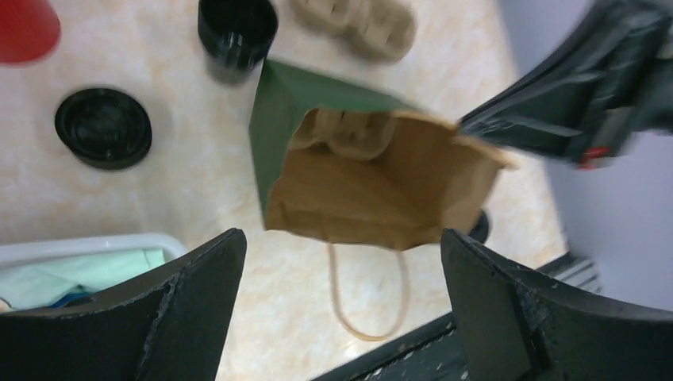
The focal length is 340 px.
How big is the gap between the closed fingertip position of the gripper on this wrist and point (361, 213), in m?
0.214

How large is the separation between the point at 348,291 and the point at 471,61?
21.39 inches

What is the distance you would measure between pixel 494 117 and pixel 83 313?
0.264 m

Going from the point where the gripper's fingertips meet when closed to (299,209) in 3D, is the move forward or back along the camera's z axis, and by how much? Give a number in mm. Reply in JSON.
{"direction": "forward", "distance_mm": 170}

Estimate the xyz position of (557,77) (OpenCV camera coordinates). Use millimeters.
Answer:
(141, -74, 223)

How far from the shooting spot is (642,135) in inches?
26.08

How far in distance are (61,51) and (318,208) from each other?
401mm

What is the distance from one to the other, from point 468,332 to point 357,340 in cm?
46.9

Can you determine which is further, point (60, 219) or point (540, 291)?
point (60, 219)

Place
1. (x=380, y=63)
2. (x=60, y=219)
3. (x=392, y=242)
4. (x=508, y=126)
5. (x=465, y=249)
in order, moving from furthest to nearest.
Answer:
(x=380, y=63)
(x=60, y=219)
(x=392, y=242)
(x=508, y=126)
(x=465, y=249)

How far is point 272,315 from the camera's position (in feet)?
1.628

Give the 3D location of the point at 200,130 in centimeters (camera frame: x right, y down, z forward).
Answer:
(-20.3, -8.6, 48.9)

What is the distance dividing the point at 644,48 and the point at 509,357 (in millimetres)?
208

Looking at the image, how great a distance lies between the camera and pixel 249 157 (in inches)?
20.16

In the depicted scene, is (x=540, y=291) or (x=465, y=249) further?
(x=465, y=249)

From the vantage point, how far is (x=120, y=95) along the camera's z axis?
39.8 cm

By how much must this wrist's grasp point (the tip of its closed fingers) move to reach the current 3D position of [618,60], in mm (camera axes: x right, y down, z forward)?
(163, -96, 51)

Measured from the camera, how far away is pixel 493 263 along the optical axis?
0.099 m

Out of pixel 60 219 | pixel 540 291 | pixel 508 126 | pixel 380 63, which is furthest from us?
pixel 380 63

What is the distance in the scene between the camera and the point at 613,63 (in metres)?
0.202

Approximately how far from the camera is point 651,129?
0.735ft

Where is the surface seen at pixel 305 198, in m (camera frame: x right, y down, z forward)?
(-0.037, 0.008, 0.347)

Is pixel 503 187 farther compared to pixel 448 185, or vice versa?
pixel 503 187

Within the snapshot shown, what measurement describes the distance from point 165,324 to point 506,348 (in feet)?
0.283

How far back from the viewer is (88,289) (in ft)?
1.106

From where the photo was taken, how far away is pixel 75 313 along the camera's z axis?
0.055m

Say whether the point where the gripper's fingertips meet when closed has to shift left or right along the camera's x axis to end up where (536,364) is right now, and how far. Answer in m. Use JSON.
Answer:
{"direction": "right", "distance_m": 0.043}
